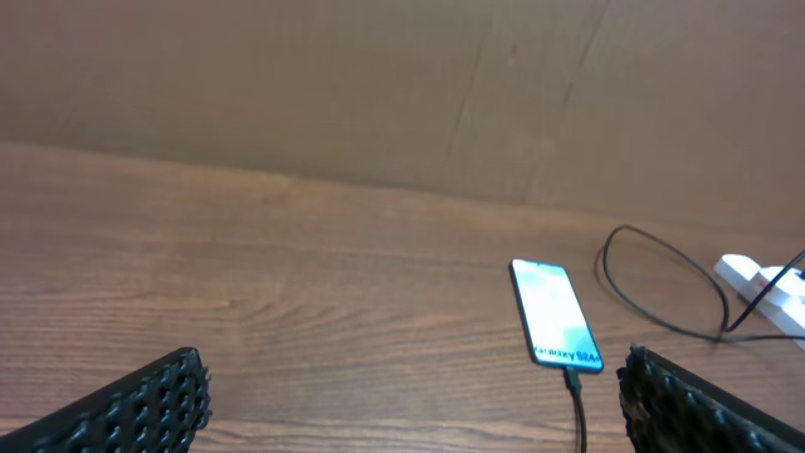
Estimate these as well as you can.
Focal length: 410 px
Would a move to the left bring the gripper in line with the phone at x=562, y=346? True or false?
False
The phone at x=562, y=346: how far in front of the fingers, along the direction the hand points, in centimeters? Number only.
25.9
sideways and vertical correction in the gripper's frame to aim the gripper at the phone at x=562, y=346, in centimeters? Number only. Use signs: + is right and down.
(16.7, 22.9)
